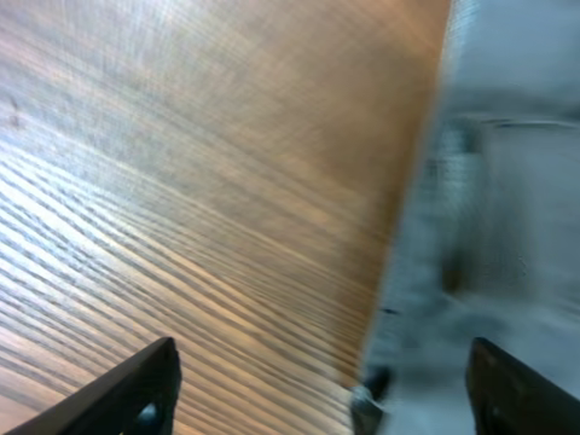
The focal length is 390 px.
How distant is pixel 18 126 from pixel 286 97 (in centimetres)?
10.3

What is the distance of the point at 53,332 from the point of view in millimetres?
190

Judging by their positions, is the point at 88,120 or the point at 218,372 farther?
the point at 218,372

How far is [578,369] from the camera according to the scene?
19.7cm

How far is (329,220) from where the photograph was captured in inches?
6.73

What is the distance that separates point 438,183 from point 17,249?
0.595 ft

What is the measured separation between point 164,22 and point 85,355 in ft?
0.50

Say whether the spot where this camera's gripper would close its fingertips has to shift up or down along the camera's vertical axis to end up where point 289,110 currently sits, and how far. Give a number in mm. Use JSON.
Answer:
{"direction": "up", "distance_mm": 76}

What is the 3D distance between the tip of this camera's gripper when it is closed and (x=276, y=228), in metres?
0.08

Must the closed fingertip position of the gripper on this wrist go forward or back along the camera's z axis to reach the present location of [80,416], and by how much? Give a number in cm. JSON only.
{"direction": "back", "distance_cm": 3.2}

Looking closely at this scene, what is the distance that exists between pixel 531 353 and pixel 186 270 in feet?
0.59

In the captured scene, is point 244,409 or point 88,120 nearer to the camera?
point 88,120

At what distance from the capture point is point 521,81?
0.15m

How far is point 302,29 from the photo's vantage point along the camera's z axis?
14.6cm

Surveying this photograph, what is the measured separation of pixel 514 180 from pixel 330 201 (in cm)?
8.1

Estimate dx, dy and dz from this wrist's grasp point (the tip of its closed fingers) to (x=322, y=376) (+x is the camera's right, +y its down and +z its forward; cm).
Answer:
(0.8, 4.7, 10.4)

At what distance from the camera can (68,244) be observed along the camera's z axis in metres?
0.17

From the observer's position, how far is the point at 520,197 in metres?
0.17

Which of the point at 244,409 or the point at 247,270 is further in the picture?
the point at 244,409

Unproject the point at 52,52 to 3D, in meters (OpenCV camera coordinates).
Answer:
(-0.085, -0.060, 0.150)

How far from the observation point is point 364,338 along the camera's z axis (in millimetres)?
191

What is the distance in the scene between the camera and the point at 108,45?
0.488 ft

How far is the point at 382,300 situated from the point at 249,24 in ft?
0.43

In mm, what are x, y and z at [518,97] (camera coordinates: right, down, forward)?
(94, -50, 153)

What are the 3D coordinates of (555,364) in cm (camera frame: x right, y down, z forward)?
(14.2, 7.9, 19.5)
